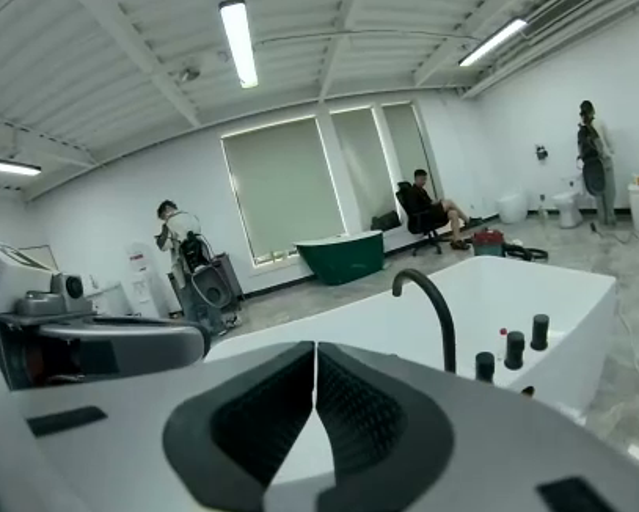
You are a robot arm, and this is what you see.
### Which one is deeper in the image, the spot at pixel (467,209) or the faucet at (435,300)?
The spot at pixel (467,209).

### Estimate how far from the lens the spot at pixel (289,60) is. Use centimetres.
228.9 centimetres.

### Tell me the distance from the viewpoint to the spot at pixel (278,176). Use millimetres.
3557 millimetres.

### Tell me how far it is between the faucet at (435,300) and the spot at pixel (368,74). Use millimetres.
3989 millimetres.

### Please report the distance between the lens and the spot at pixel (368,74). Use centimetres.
306.4 centimetres.

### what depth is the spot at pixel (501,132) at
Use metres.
3.462 metres.

